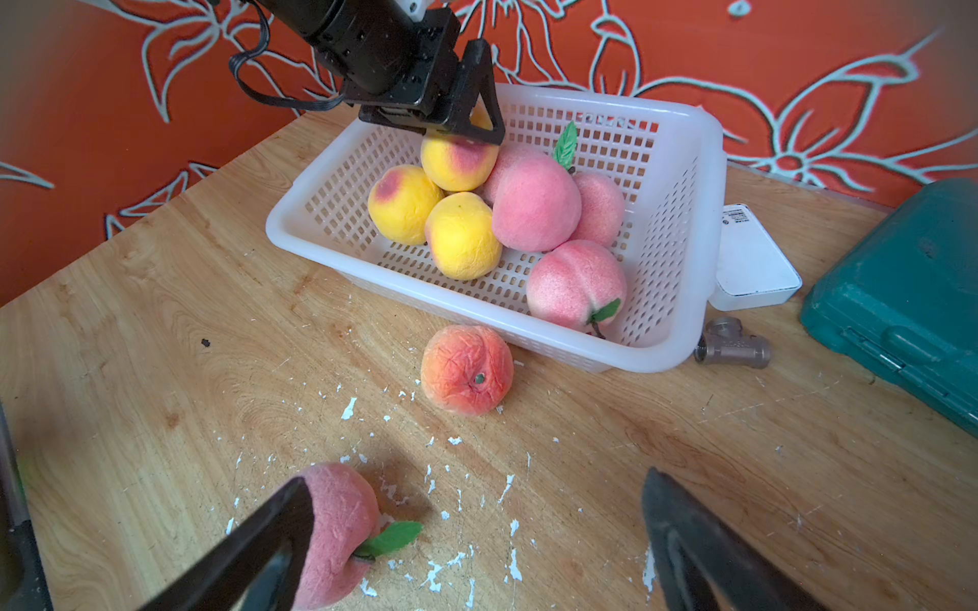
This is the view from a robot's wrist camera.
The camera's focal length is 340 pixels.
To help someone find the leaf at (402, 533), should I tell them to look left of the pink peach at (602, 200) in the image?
yes
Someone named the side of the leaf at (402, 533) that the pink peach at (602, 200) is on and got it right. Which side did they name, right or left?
right
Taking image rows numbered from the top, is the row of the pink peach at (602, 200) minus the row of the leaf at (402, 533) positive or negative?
negative
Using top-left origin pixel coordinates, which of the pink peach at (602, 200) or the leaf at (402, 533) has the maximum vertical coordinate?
the leaf
